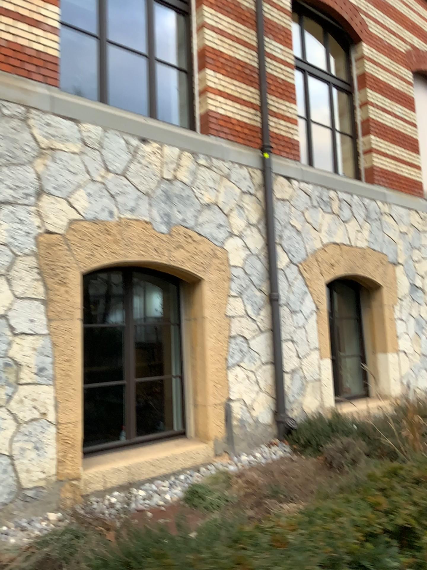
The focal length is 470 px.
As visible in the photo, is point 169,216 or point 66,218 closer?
point 66,218

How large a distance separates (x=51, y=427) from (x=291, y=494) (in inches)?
77.3

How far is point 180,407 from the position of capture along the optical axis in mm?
4977

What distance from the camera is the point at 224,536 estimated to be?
130 centimetres

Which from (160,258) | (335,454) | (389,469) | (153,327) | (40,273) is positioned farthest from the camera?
(153,327)

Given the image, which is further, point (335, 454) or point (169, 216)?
point (169, 216)

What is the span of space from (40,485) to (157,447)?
3.89ft

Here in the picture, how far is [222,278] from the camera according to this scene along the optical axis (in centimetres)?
495

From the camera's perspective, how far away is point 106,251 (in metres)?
4.20

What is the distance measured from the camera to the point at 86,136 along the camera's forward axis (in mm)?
4203

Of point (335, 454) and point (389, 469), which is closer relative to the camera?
point (389, 469)

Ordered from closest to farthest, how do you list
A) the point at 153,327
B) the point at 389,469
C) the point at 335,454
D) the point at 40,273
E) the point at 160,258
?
the point at 389,469 < the point at 40,273 < the point at 335,454 < the point at 160,258 < the point at 153,327

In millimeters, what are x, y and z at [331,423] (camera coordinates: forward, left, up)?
(4836, -1222, -1482)

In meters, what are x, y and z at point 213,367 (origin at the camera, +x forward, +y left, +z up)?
(4.78, -0.01, -0.90)

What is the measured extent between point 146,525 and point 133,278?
9.12ft

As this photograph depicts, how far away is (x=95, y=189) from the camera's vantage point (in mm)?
4199

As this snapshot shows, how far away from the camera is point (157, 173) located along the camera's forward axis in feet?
15.3

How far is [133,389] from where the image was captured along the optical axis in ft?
15.2

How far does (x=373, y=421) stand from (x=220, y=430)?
1614mm

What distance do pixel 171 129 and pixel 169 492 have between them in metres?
3.45

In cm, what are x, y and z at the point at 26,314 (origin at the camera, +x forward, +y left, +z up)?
(369, 146, -28)

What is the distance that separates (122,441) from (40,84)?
10.8ft

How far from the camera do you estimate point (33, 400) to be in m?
3.64
